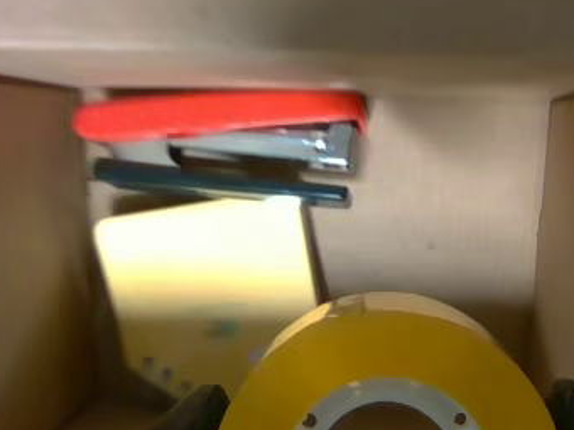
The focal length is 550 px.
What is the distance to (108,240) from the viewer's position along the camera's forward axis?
0.223 metres

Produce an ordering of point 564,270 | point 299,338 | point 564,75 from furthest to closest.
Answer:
point 564,270 > point 564,75 > point 299,338

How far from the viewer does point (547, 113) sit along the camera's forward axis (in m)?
0.190

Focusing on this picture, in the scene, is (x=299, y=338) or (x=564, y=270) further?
(x=564, y=270)

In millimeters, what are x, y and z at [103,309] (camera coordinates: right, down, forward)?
(-72, 38, 235)

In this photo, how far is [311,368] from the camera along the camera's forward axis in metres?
0.079

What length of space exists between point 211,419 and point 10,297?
124 mm

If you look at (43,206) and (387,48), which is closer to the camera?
(387,48)

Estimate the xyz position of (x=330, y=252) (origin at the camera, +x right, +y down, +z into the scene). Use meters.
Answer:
(0.017, 0.015, 0.215)

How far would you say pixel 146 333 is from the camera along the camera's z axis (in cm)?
22.5

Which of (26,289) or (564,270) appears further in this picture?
(26,289)

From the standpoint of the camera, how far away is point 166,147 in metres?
0.212

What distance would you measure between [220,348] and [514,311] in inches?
4.56

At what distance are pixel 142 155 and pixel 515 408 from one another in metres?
0.176

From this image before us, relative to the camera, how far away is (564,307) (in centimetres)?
16.9

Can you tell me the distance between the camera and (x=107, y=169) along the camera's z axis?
21.4cm

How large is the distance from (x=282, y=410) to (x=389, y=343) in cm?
1.8

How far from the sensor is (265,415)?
8.0 centimetres

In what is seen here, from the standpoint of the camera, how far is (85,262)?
0.230m

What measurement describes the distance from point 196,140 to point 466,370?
0.487 feet

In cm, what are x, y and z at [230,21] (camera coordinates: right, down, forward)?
(-1.1, -3.9, 11.5)

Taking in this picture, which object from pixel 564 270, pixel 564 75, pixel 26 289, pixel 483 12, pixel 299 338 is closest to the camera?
pixel 299 338
